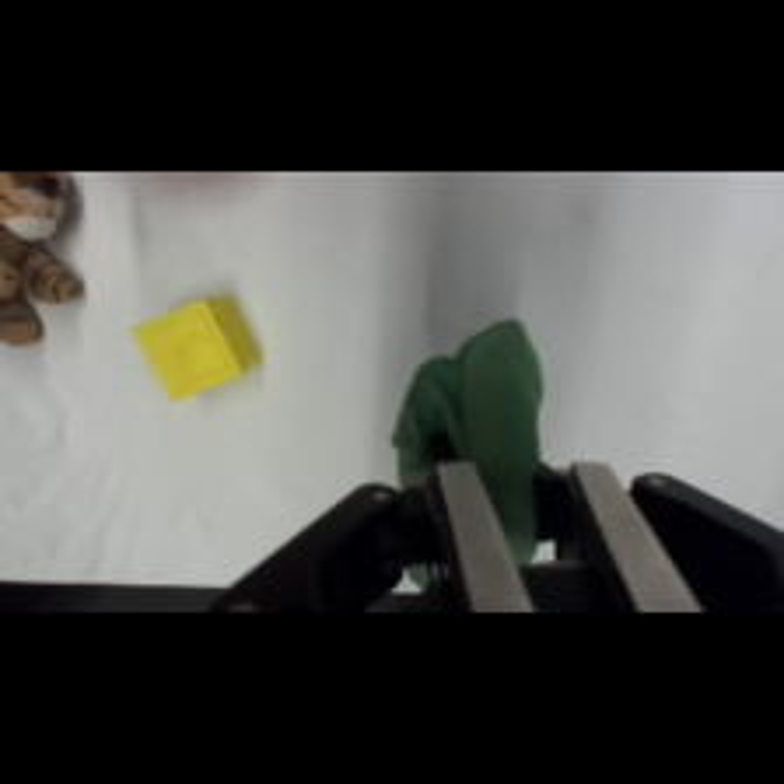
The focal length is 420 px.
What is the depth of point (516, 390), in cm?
13.1
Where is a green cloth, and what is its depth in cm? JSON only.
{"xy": [484, 404], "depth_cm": 13.1}
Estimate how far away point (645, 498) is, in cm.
10.7
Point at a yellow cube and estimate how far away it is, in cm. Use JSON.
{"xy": [208, 344], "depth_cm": 28.9}
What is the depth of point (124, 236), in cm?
31.1
